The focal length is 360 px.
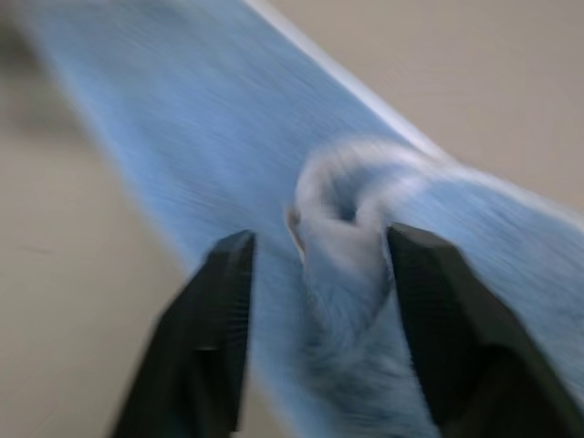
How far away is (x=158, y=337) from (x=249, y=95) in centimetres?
13.7

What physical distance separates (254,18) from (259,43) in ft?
0.060

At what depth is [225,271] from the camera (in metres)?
0.076

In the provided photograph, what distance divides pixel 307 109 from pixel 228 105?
0.124 feet

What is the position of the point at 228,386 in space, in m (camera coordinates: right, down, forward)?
(-0.011, 0.031, 0.067)

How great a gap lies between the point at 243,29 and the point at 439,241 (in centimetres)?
17.0

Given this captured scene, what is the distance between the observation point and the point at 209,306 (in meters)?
0.068

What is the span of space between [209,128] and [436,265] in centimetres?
12.4

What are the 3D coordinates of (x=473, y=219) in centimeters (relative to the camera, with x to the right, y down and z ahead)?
(6.0, 0.0, 11.6)

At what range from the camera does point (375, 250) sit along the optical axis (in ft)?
0.320

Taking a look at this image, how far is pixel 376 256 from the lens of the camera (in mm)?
97

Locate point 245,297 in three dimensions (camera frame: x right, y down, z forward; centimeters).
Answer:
(-1.0, 1.8, 8.1)

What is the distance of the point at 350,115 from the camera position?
0.551 feet

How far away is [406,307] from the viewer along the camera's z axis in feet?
0.286

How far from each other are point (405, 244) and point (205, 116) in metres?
0.118

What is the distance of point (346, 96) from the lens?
178 millimetres

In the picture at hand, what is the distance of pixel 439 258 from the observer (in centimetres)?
7.4

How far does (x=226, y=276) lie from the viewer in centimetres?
7.5
